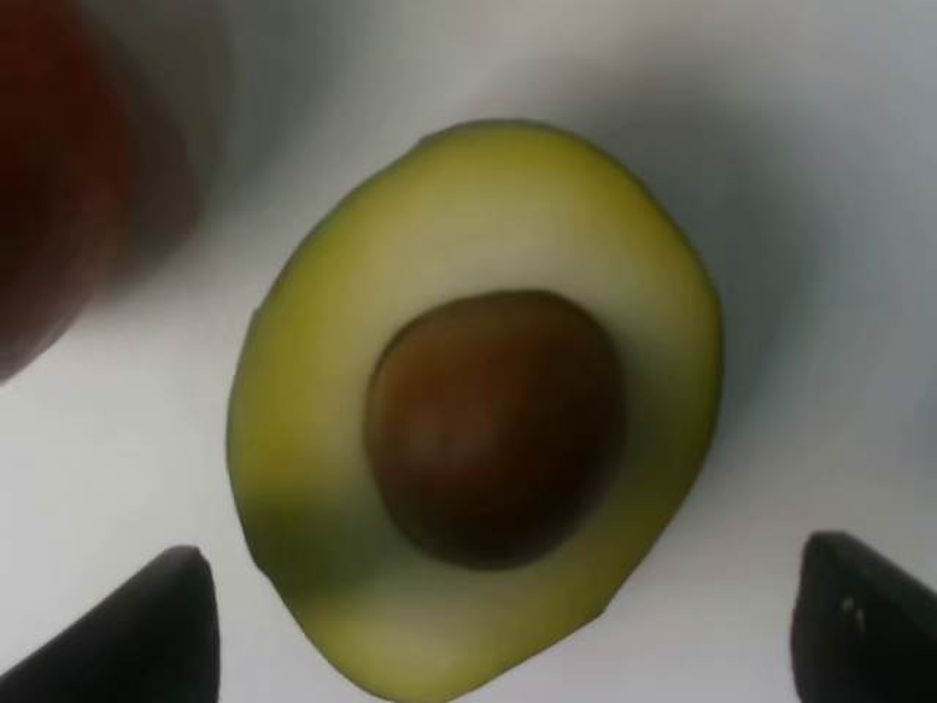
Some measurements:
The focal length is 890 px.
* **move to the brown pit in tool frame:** 0.1 cm to the left; 2.7 cm up; 0.6 cm back
